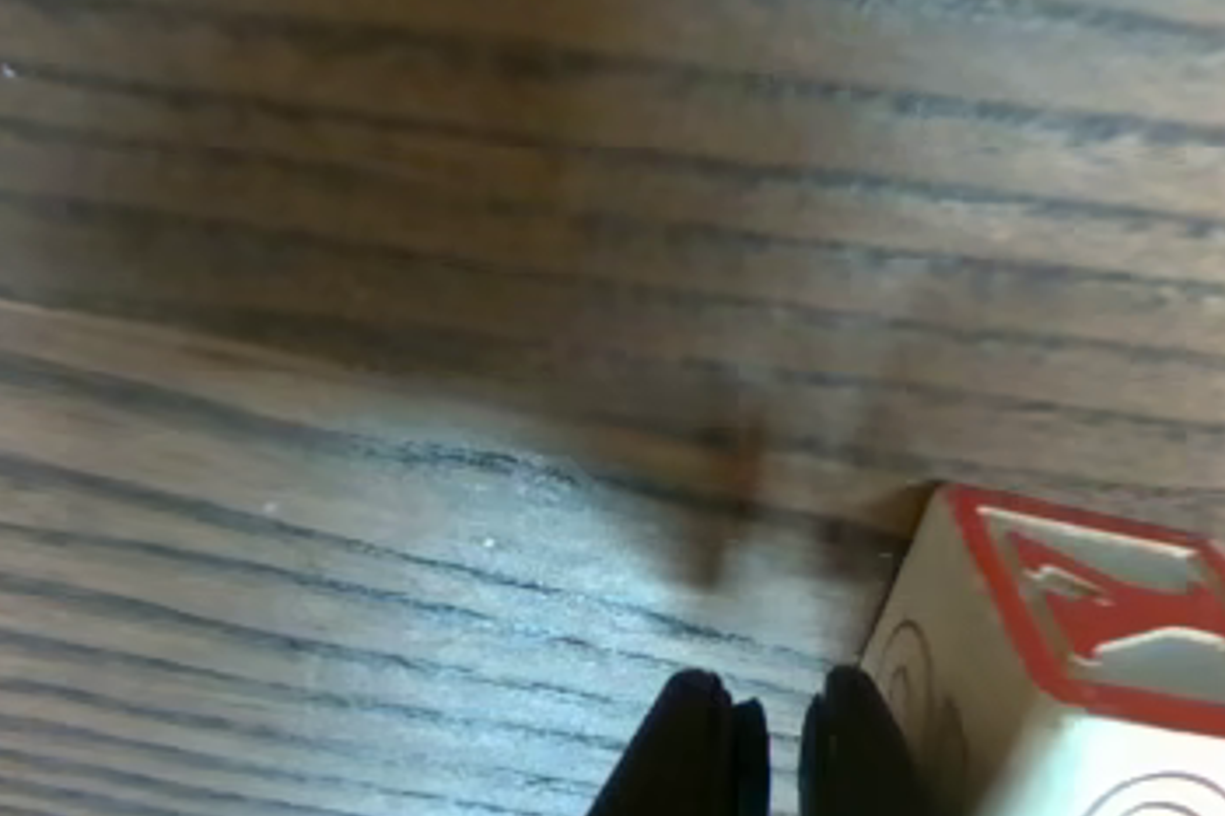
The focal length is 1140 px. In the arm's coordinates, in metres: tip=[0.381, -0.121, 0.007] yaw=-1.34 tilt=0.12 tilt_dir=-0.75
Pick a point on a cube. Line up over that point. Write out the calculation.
Cube: at (1153, 768)
Where the gripper would land: (717, 624)
Offset right in the image ≈ 0.029 m
Offset up in the image ≈ 0.009 m, after correcting for the viewing angle (in raw pixels, the point is below the landing spot)
Image right, in the arm's axes = (cos(yaw), sin(yaw)) = (cos(-1.34), sin(-1.34)) = (0.229, -0.973)
Image up, in the arm's axes = (-sin(yaw), cos(yaw)) = (0.973, 0.229)
Move = offset right × image right + offset up × image up = 0.029 × (0.229, -0.973) + 0.009 × (0.973, 0.229) = (0.015, -0.026) m
Target = tip + move = (0.381, -0.121) + (0.015, -0.026) = (0.396, -0.147) m
Length of the move = √(0.015² + (-0.026)²) = 0.030 m
Lined up before moving (within 0.02 m)? 0.030 ≥ 0.02, so no
